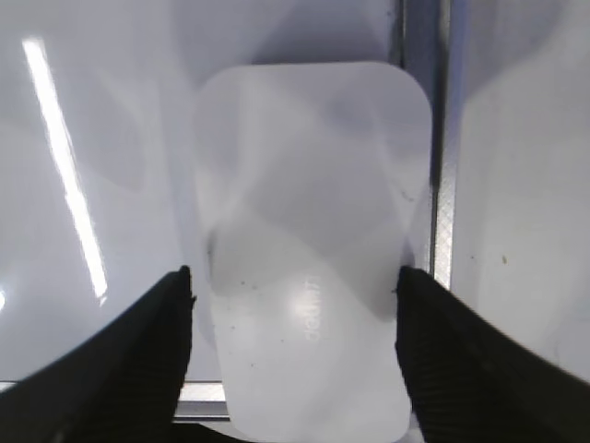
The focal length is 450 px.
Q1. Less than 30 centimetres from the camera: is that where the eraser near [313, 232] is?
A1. Yes

